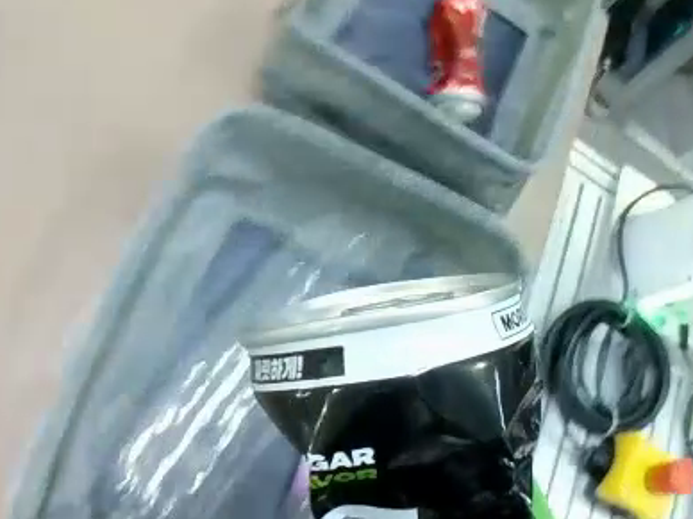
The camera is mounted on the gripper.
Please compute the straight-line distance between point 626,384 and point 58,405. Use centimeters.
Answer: 59.1 cm.
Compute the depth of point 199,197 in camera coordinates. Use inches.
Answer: 16.9 in.
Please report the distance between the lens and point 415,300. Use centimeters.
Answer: 10.9 cm.
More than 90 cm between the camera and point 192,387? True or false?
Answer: False.
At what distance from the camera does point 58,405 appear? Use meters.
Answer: 0.305 m.
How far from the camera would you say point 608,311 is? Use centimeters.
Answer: 67.8 cm.
